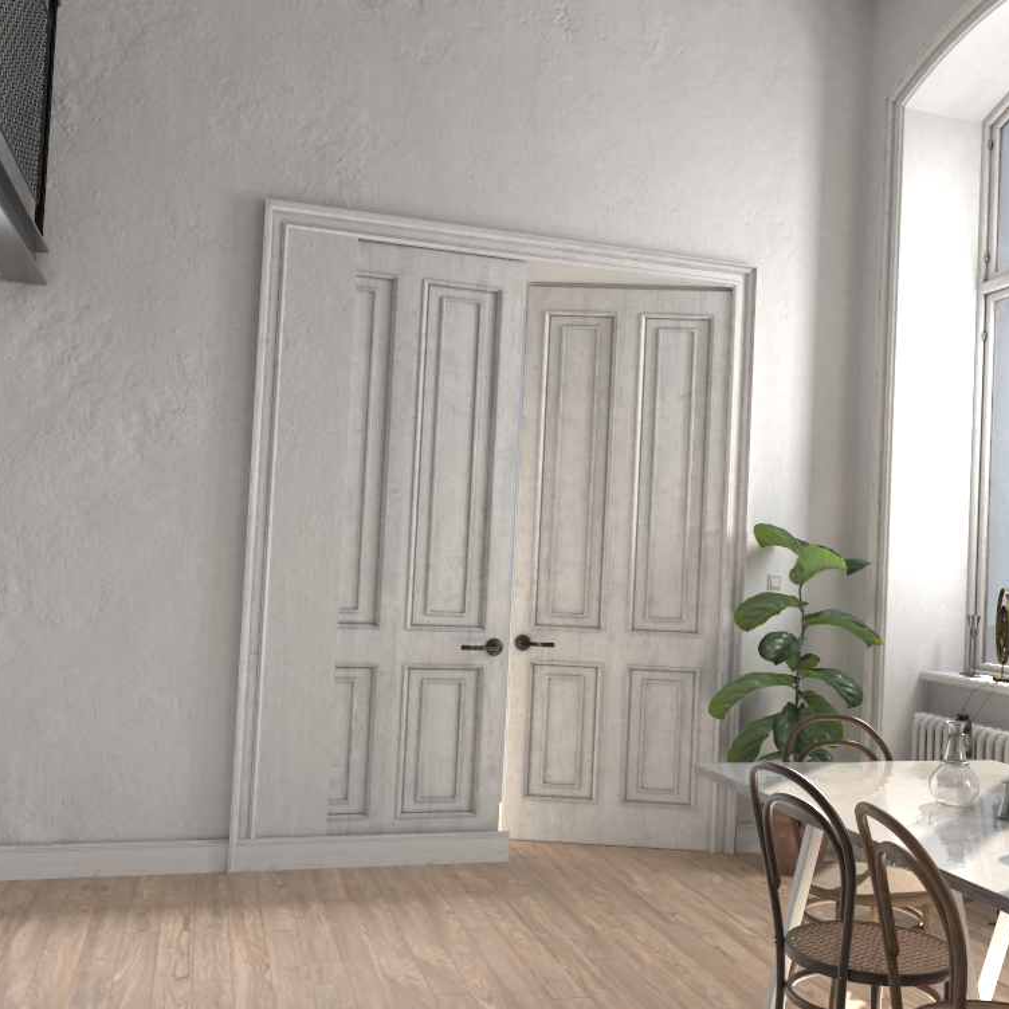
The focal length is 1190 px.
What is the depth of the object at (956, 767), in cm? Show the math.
Edge pixels: (947, 721), (962, 806)
Actual span ≈ 23.3 cm
Span in the image = √((962 - 947)² + (806 - 721)²) = 86 px
Depth = focal length × actual span / span in the image = 1190 × 23.3 / 86 = 322.4 cm
